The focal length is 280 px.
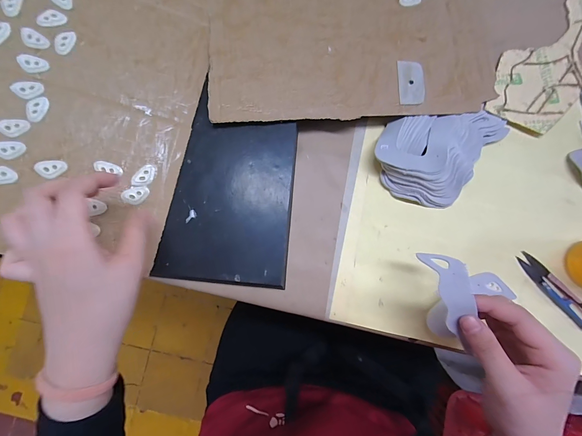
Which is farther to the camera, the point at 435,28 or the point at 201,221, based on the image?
the point at 435,28

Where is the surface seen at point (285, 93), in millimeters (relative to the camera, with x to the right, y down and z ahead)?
(-6, -133, 306)

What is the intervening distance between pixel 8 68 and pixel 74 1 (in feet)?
0.303

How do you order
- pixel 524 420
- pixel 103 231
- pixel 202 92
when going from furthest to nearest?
pixel 202 92, pixel 103 231, pixel 524 420

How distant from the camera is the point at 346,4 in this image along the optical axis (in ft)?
1.090

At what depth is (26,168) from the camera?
269 millimetres

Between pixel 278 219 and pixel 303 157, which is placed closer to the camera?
pixel 278 219

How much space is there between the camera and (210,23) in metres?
0.316

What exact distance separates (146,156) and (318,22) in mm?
242

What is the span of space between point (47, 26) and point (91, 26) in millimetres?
37

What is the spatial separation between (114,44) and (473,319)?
42.2cm

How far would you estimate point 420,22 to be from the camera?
1.090ft

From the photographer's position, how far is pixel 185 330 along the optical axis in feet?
3.458

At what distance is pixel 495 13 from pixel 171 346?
3.934 ft

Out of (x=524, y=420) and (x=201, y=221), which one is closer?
(x=524, y=420)

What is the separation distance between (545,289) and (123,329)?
40.6 cm

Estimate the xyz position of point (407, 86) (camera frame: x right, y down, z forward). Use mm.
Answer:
(129, -146, 315)

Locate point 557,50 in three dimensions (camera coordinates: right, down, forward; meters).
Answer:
(0.316, -0.200, 0.338)

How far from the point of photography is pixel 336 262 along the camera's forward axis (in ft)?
1.025

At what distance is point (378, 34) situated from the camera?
32.6 centimetres

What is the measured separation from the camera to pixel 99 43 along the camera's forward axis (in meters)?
0.291

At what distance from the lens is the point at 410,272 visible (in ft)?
1.013

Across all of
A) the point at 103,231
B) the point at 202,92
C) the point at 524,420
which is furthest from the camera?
the point at 202,92
